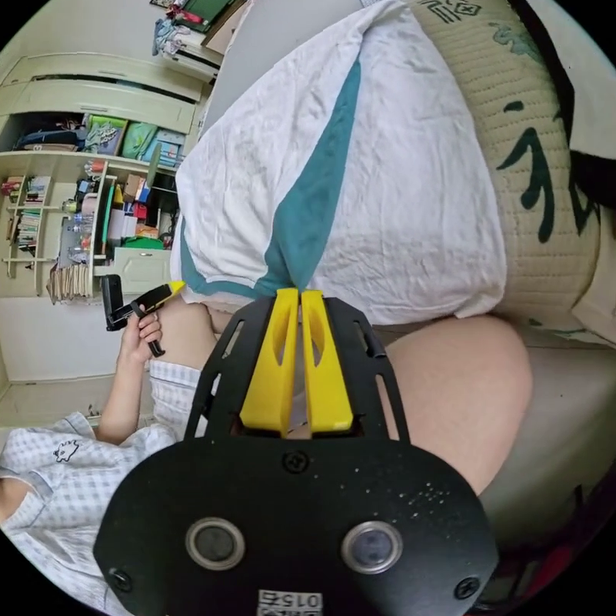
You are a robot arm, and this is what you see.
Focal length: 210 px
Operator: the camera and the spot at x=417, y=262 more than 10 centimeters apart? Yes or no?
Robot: Yes
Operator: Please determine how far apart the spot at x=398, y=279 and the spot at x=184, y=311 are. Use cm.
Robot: 55.4 centimeters
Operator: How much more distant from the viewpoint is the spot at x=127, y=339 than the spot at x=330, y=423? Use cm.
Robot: 32.9 centimeters
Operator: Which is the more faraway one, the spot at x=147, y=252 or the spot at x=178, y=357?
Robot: The spot at x=147, y=252
